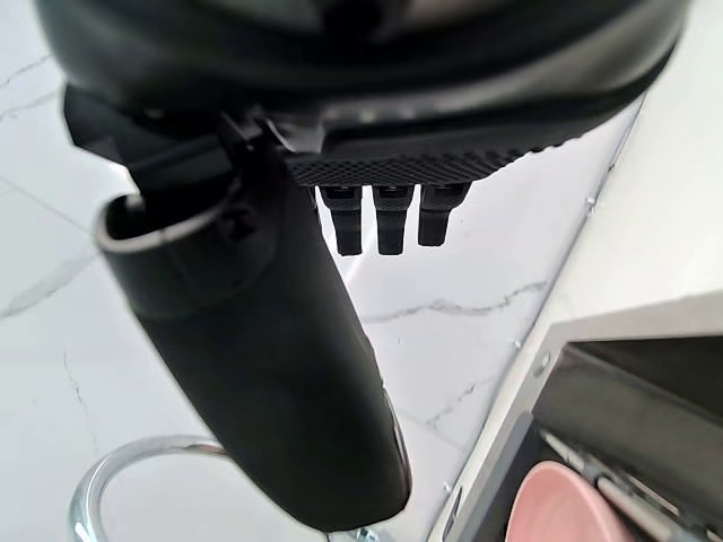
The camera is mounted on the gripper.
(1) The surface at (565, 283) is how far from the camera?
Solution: about 16 inches
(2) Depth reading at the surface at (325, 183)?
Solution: about 3 inches
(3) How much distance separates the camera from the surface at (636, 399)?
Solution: about 10 inches
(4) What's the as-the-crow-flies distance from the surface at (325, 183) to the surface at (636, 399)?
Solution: about 11 inches
